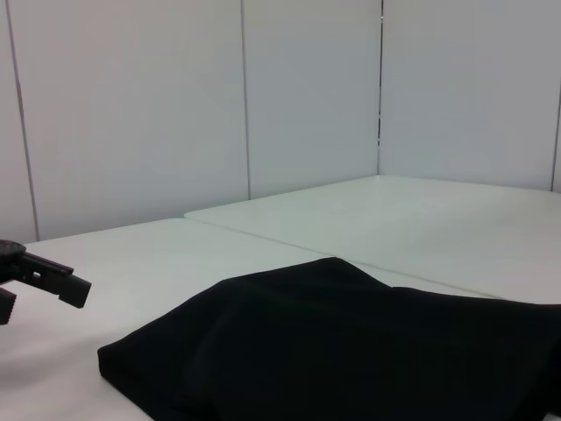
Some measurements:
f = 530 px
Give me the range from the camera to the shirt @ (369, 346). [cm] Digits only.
41.3

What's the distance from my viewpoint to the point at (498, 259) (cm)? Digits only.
63.8

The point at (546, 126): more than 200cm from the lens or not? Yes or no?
No.

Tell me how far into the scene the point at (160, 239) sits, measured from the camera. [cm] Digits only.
77.9

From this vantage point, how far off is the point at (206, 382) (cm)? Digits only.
37.0

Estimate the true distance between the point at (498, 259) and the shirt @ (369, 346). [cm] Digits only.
29.7

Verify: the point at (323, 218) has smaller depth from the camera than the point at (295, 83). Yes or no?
Yes.

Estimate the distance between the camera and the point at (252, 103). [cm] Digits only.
107.8

